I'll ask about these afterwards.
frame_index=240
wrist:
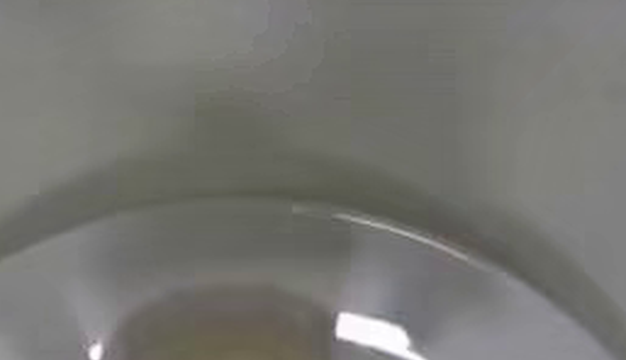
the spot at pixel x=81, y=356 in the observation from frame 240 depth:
23 cm
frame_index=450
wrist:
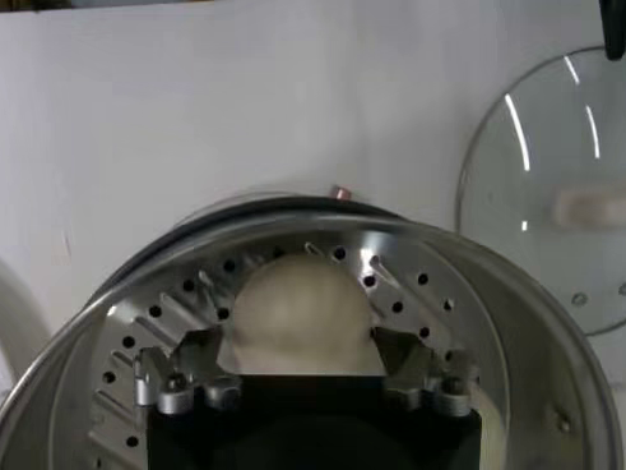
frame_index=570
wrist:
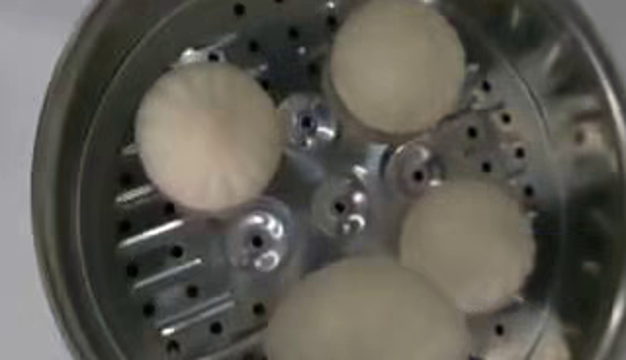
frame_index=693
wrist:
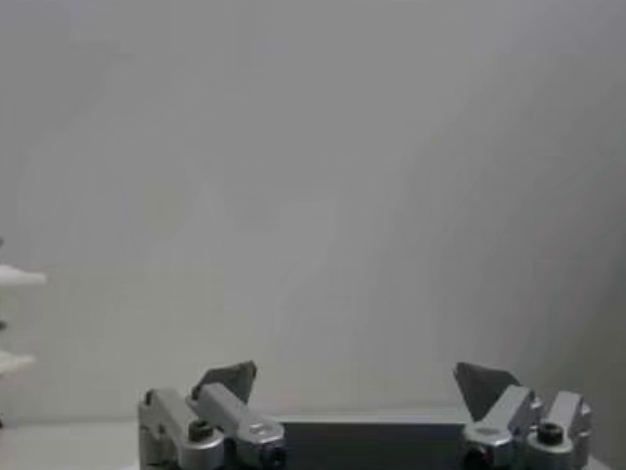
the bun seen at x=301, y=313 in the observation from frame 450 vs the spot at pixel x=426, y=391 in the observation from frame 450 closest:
the spot at pixel x=426, y=391 in the observation from frame 450
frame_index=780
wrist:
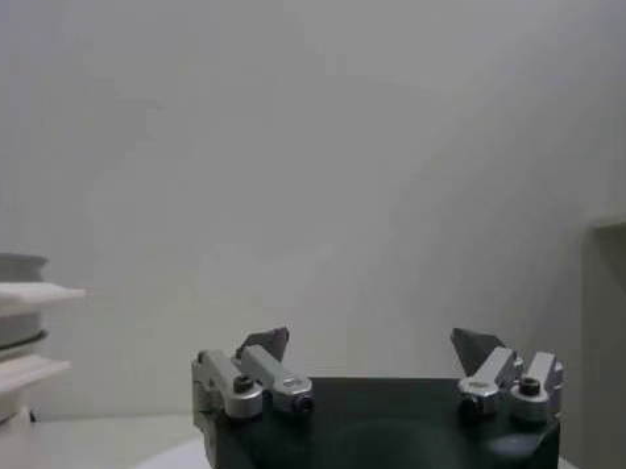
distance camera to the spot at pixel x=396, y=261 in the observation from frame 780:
72 cm
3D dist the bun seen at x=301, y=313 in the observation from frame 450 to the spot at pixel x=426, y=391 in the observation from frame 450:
9 cm
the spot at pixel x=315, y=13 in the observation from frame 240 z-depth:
28 cm
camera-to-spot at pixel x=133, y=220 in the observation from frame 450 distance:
35 cm
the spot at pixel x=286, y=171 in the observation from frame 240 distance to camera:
27 cm
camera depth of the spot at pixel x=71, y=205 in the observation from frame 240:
25 cm
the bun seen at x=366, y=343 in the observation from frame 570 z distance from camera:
22 cm
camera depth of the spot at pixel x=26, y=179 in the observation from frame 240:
25 cm
